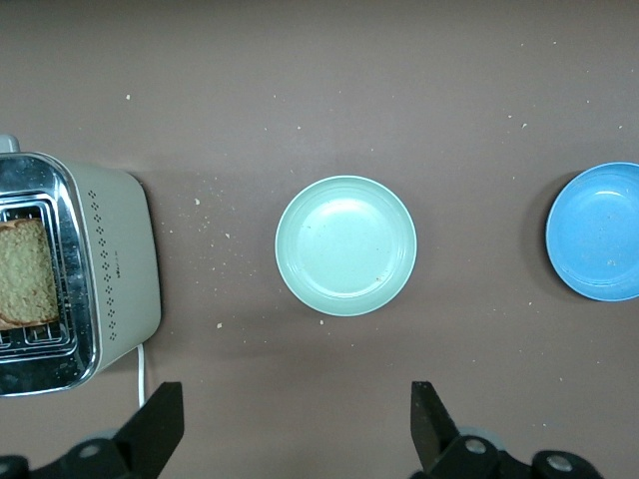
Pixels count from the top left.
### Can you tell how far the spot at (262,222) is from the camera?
It's roughly 56.2 centimeters from the lens.

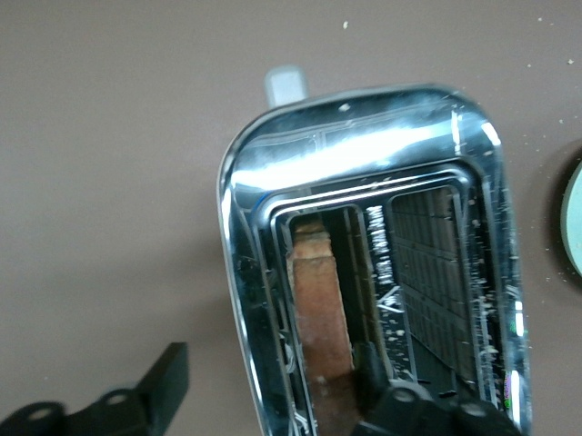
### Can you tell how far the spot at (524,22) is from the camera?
It's roughly 36.5 centimeters from the lens.

